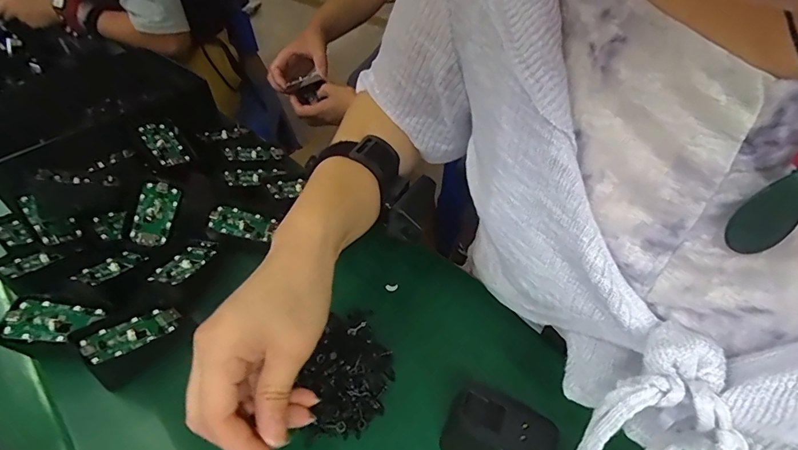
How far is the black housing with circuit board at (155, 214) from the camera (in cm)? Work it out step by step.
Endpoints: (164, 182), (143, 246)
Real size ≈ 6.4 cm
Size in pixels = √((164 - 143)² + (246 - 182)²) = 67 px
Focal length ≈ 430 px
Depth = focal length × real size / size in pixels = 430 × 6.4 / 67 = 41.1 cm
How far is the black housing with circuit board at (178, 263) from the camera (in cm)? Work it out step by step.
Endpoints: (160, 282), (215, 242)
Real size ≈ 6.0 cm
Size in pixels = √((215 - 160)² + (282 - 242)²) = 68 px
Depth = focal length × real size / size in pixels = 430 × 6.0 / 68 = 37.9 cm
